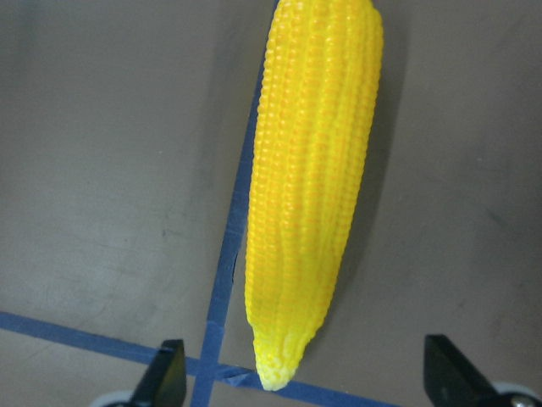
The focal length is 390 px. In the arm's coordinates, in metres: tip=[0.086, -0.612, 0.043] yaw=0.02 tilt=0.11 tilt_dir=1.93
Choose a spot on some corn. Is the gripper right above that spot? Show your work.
Corn: at (324, 44)
Spot straight below the gripper: (301, 336)
Offset right in the image ≈ 0.012 m
Offset up in the image ≈ 0.121 m
Image right, in the arm's axes = (cos(yaw), sin(yaw)) = (cos(0.02), sin(0.02)) = (1.000, 0.020)
Image up, in the arm's axes = (-sin(yaw), cos(yaw)) = (-0.020, 1.000)
Move = offset right × image right + offset up × image up = 0.012 × (1.000, 0.020) + 0.121 × (-0.020, 1.000) = (0.010, 0.121) m
New position = tip + move = (0.086, -0.612) + (0.010, 0.121) = (0.096, -0.491) m
Length of the move = √(0.010² + 0.121²) = 0.121 m
Lined up (within 0.02 m)? 0.121 ≥ 0.02, so no
